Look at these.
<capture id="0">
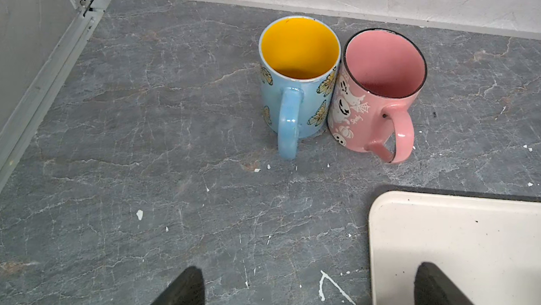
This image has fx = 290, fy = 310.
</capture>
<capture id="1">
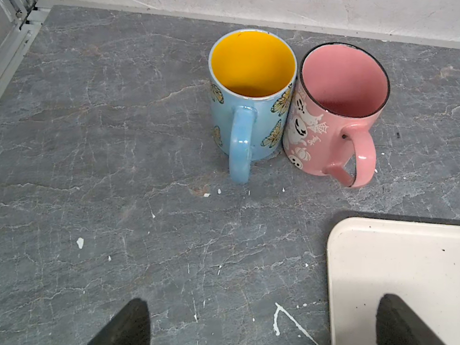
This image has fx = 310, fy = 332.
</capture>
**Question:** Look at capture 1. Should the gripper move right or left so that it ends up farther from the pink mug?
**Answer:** left

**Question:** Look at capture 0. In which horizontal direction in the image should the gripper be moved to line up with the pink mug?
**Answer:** right

